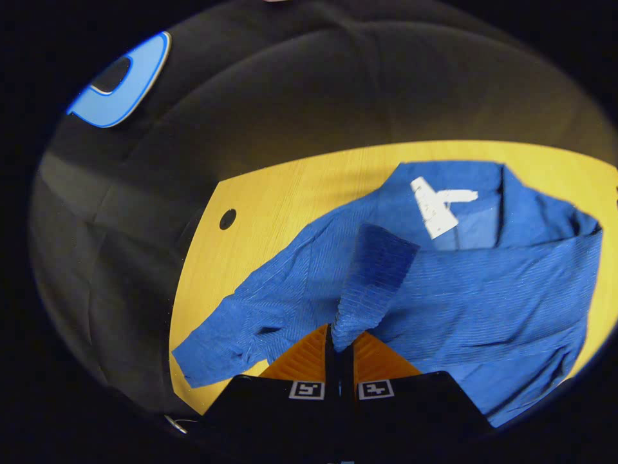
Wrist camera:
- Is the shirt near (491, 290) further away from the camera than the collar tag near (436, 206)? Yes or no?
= no
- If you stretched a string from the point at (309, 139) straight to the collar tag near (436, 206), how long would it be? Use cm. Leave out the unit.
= 25.4
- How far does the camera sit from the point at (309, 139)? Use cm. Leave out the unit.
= 34.4
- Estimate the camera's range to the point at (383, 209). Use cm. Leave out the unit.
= 26.8
